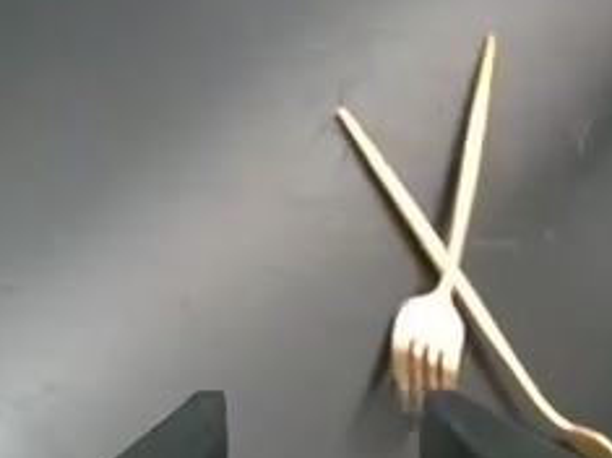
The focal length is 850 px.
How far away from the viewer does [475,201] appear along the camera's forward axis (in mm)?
372

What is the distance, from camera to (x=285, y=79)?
36.5 centimetres

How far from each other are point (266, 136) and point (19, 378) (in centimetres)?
14.1

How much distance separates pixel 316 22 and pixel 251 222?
0.11m

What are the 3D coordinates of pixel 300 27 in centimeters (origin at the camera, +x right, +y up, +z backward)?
(-0.3, 8.9, -38.2)

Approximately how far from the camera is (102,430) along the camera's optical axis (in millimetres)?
268

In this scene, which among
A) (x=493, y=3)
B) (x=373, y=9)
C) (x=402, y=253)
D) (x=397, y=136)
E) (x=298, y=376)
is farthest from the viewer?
(x=493, y=3)

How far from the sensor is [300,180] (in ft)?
1.13

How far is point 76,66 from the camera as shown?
330 millimetres

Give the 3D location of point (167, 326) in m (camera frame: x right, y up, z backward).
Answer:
(-0.049, -0.035, -0.293)

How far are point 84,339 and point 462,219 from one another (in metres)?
0.16

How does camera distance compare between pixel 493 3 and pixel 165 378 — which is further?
pixel 493 3

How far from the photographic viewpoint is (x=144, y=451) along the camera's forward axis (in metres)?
0.08

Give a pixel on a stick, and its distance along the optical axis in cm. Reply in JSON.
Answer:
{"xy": [444, 277], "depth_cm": 33.7}

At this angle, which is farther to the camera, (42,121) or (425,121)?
(425,121)

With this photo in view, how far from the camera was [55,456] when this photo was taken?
259 mm

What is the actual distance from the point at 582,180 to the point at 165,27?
7.94 inches

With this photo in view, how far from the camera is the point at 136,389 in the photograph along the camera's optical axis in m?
0.28
